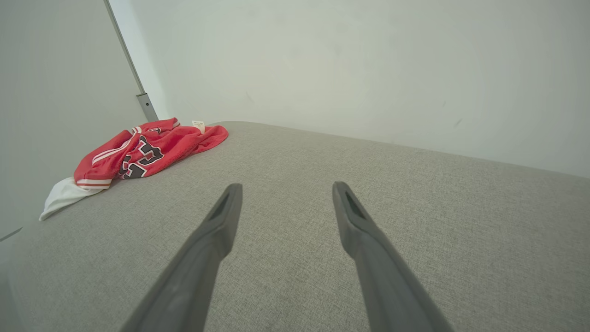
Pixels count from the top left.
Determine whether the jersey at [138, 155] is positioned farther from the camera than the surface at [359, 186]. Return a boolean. true
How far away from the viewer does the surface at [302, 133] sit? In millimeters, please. 465 mm, roughly.
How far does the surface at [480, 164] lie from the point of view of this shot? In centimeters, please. That's 30.2 cm.
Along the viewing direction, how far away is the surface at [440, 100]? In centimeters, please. Depth: 45.9 cm.
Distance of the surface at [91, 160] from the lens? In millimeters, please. Depth: 418 mm.
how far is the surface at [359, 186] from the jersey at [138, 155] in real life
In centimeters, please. They're about 37.0 cm apart.
